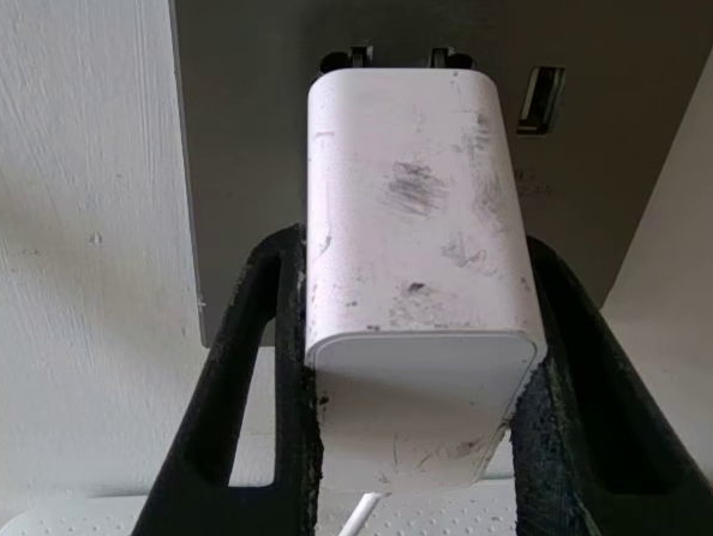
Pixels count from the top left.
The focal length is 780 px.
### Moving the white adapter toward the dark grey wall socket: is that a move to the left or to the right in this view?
Right.

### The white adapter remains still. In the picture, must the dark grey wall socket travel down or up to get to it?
Down.

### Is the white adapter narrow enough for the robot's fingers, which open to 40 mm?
Yep.

